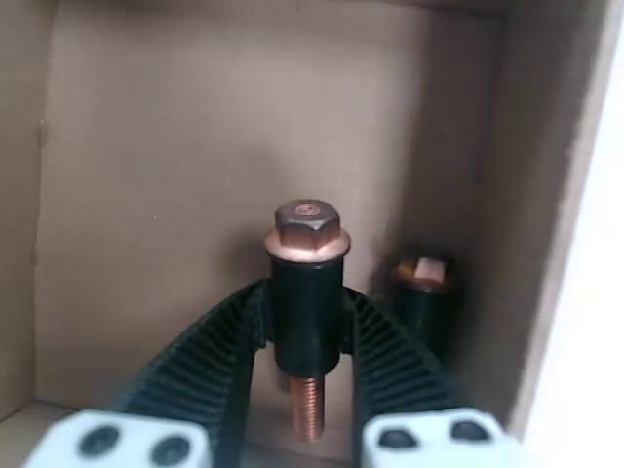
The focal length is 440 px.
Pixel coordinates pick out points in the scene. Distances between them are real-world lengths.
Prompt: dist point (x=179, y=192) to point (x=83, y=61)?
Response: approximately 5.3 centimeters

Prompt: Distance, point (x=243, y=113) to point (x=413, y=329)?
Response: approximately 8.5 centimeters

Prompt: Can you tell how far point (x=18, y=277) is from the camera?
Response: approximately 14.8 centimeters

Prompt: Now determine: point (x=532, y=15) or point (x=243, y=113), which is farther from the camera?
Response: point (x=243, y=113)

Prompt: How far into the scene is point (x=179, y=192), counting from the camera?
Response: approximately 14.7 centimeters

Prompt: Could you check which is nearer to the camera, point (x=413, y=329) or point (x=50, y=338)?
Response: point (x=413, y=329)

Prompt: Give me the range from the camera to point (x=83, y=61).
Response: approximately 14.5 centimeters

